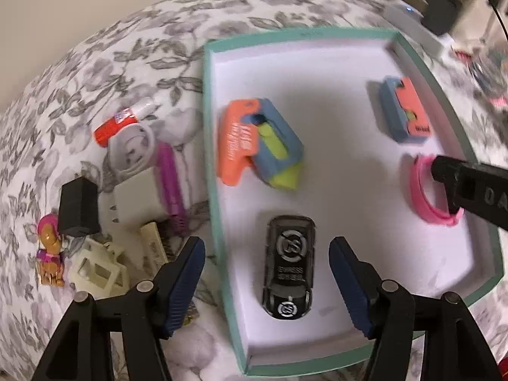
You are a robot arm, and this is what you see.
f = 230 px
Suppose a robot must pull the purple tube at (166, 160), not push it, so it lines up with the image centre. Which side of the purple tube at (166, 160) should the gripper hold, left or right?
right

If the purple tube at (166, 160) were shoved to the left across the picture, would it head toward the edge or the middle?
the edge

Viewing this photo on a small screen that starts at the top and scrolls down, which of the purple tube at (166, 160) or the black toy car at (290, 237) comes into view first?
the purple tube

